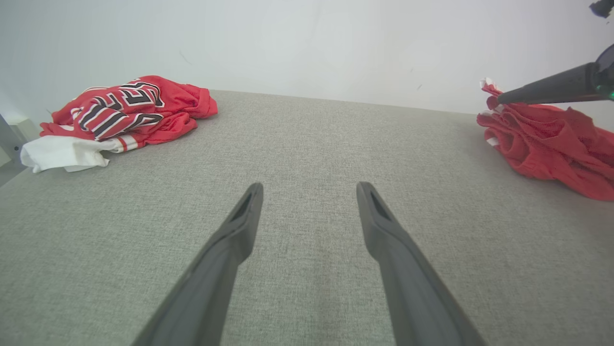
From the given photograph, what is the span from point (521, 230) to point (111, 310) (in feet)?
1.110

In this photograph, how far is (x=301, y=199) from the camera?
219mm

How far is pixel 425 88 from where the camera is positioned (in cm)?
58.0

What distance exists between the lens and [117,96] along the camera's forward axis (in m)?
0.247

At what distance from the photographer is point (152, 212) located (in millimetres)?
202

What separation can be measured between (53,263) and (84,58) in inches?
26.44

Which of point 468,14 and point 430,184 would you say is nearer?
point 430,184

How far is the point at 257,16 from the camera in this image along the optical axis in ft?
1.651

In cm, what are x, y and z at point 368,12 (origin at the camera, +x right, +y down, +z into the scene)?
(13.1, -37.0, 49.0)

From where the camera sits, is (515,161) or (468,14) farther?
(468,14)

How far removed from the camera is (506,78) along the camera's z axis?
55.2cm

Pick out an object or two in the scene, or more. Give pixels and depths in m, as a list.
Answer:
- shorts (542,139): 0.241 m

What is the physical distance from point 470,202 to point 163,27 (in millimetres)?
691

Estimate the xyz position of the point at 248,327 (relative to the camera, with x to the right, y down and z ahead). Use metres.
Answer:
(-0.038, 0.092, 0.147)

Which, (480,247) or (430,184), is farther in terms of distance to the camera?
(430,184)

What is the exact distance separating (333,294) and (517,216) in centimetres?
20.0

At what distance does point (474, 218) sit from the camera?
0.706ft

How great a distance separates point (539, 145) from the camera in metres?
0.244
